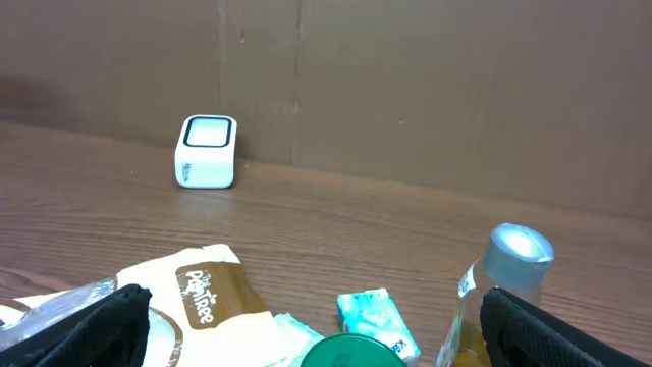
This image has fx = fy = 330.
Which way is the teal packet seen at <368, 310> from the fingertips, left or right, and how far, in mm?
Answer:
For the teal packet seen at <368, 310>: 40 mm right.
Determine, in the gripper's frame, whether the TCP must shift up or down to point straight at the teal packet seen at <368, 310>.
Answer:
In the gripper's own frame, pointing straight at the teal packet seen at <368, 310> requires the gripper to move down.
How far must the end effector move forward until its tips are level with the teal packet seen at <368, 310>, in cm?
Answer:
15.0 cm more.
